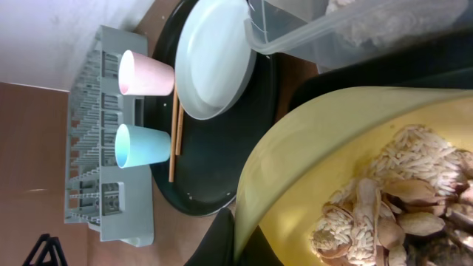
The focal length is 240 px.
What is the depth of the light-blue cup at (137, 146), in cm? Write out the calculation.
Physical span ≈ 10.5 cm
Edge pixels: (114, 146), (170, 146)
Span in pixels = 170 − 114 = 56 px
Depth = focal length × physical span ÷ span in pixels = 240 × 10.5 ÷ 56 = 45.0 cm
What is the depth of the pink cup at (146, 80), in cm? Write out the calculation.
Physical span ≈ 6.7 cm
Edge pixels: (146, 56), (146, 94)
Span in pixels = 94 − 56 = 38 px
Depth = focal length × physical span ÷ span in pixels = 240 × 6.7 ÷ 38 = 42.3 cm
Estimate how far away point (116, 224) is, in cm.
47.0
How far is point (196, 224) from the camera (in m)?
0.394
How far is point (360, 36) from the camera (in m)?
0.157
